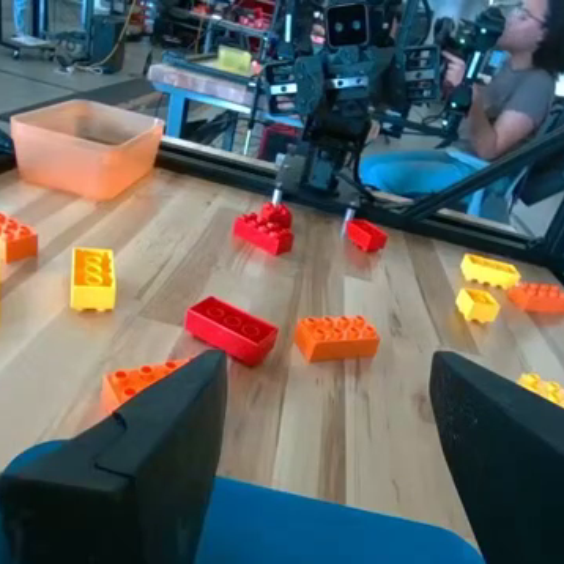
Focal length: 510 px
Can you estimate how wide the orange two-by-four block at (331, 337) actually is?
3.4 centimeters.

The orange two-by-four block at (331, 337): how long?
6.8 centimeters.

